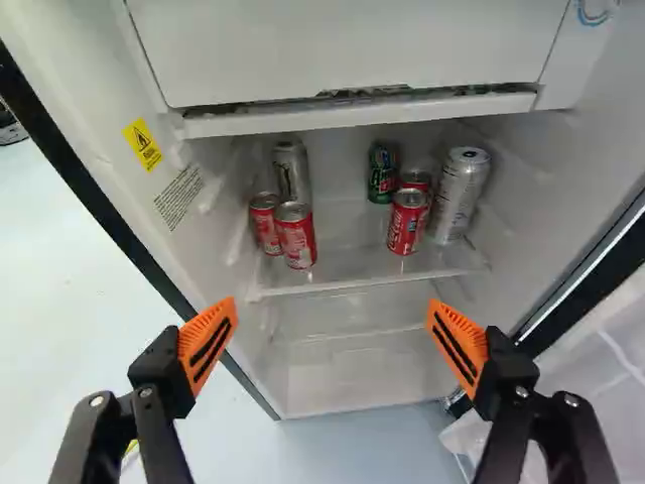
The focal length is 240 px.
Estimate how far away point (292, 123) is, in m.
0.226
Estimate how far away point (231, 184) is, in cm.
35.1
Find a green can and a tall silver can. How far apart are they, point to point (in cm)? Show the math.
Green can: at (384, 151), depth ≈ 46.5 cm
Tall silver can: at (289, 158), depth ≈ 41.4 cm
Difference in the image plane ≈ 17.8 cm
Depth difference = 46.5 - 41.4 = 5.1 cm
Total distance = sqrt(difference in the image plane^2 + depth difference^2) = sqrt(17.8^2 + 5.1^2) = 18.5 cm
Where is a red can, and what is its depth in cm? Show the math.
Position in the image: (408, 219)
Opposite edges: (403, 254), (413, 188)
Size in the image = sqrt((413 - 403)^2 + (254 - 188)^2) = 67 px
Real size ≈ 11.0 cm
Distance = focal length * real size / size in the image = 240 * 11.0 / 67 = 39.4 cm
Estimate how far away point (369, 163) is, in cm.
50.1
